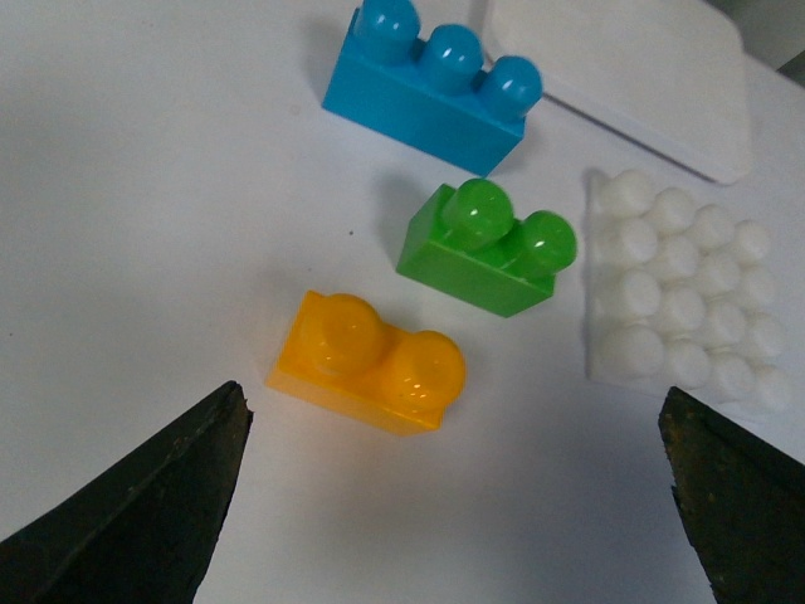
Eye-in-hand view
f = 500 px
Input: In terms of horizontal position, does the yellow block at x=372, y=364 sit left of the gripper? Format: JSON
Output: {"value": true}
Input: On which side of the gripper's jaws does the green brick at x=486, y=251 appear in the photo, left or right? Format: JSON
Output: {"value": "right"}
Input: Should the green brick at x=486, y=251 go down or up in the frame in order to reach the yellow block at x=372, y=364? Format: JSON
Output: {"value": "down"}
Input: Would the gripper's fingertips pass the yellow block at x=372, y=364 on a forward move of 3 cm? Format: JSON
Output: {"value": false}
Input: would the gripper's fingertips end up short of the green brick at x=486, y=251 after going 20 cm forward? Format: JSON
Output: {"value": false}
